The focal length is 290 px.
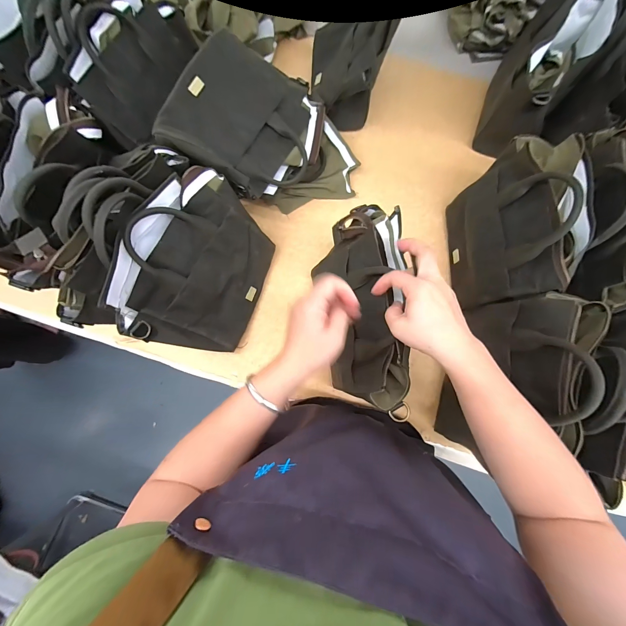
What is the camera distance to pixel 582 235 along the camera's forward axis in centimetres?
41.0

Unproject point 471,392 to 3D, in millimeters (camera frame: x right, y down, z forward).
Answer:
(156, 79, 284)

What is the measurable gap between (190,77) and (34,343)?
1.35 m

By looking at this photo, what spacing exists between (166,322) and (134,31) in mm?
521

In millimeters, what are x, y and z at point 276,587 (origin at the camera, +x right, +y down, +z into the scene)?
(-22, 163, 170)

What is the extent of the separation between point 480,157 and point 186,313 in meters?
0.70

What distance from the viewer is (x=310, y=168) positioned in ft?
1.95

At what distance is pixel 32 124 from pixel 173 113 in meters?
0.22

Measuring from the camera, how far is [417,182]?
0.65 meters

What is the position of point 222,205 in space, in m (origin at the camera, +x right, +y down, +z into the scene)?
(-0.153, -0.181, 0.485)

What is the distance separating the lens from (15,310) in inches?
23.81

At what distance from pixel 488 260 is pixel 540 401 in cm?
24.1

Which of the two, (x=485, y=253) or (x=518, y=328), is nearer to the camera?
(x=518, y=328)

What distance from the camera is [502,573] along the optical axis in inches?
7.33

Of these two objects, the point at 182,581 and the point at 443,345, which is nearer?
the point at 182,581

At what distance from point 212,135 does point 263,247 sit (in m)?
0.22

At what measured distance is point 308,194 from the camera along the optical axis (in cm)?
62.1

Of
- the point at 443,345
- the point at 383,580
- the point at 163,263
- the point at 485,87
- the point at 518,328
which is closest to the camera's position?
the point at 383,580

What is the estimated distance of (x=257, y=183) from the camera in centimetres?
54.6

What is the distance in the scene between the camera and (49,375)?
130.7 centimetres

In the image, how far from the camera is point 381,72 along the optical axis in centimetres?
65.5

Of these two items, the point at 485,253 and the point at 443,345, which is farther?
the point at 485,253

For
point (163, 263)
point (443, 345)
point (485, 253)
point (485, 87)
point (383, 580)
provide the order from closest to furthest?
1. point (383, 580)
2. point (443, 345)
3. point (163, 263)
4. point (485, 253)
5. point (485, 87)
